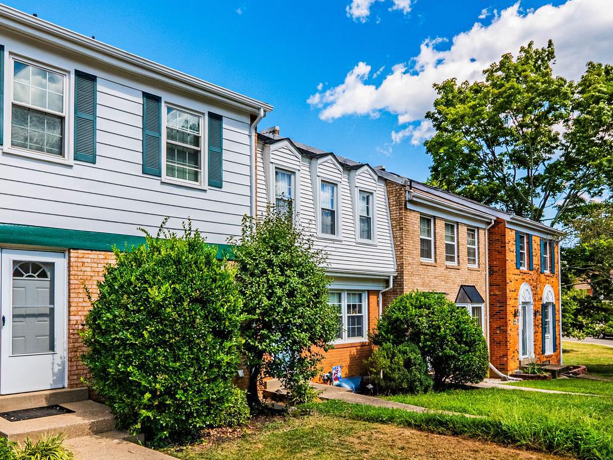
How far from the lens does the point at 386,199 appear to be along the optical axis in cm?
1719

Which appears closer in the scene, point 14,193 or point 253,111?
point 14,193

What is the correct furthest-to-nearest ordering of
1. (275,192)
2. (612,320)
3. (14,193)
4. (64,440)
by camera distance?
(612,320), (275,192), (14,193), (64,440)

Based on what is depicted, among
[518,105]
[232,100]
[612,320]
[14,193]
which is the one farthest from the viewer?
[612,320]

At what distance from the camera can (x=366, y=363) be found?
550 inches

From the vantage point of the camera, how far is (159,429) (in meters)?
6.72

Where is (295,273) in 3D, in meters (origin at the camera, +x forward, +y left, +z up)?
(9.13, 0.22, -0.77)

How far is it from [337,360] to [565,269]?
26512 mm

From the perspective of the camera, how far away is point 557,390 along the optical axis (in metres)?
15.9

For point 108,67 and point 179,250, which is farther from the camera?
point 108,67

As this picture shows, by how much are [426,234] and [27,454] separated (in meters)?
14.8

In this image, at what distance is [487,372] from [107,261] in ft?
38.3

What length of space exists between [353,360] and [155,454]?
31.0 ft

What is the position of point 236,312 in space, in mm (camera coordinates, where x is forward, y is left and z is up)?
(7684, 1046, -1227)

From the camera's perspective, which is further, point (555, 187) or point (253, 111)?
point (555, 187)

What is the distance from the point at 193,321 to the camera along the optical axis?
698 cm

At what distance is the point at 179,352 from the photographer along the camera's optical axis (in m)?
6.79

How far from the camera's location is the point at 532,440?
7.81 metres

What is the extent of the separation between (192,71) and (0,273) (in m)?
5.15

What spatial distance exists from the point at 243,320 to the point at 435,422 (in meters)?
3.61

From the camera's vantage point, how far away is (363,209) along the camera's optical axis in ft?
53.2

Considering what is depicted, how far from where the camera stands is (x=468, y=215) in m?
20.1

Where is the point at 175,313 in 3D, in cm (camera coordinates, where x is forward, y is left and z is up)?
(680, 173, -110)
